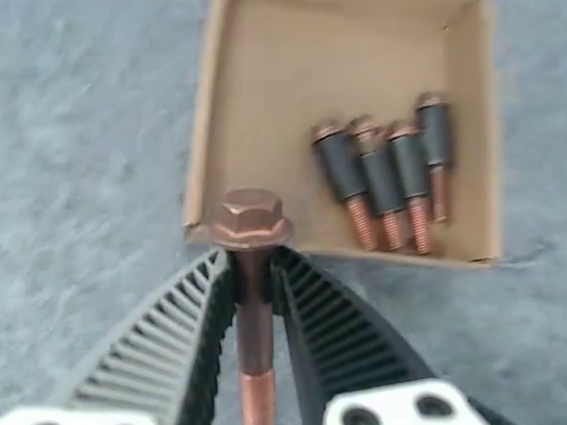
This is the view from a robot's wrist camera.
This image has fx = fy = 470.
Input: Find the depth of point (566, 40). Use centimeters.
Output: Close to 31.2 cm.
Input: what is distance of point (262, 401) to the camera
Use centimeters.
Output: The camera is 12.3 cm from point (262, 401).
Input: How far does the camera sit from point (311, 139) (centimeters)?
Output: 26.3 cm or so.
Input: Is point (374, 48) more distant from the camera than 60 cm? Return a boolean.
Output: False
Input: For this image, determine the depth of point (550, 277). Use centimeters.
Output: It's about 25.9 cm away.
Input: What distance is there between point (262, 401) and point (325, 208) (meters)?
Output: They're about 0.143 m apart.
